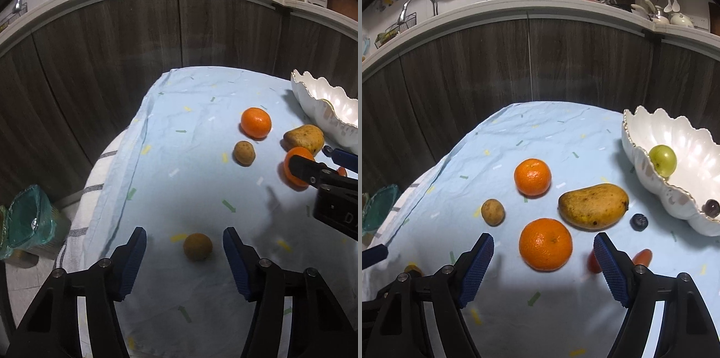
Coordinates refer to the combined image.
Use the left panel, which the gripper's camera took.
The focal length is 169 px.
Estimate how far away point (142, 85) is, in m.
0.437
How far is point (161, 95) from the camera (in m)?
0.275
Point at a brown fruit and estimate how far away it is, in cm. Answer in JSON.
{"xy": [197, 246], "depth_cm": 12.2}
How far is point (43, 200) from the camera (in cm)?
45.6
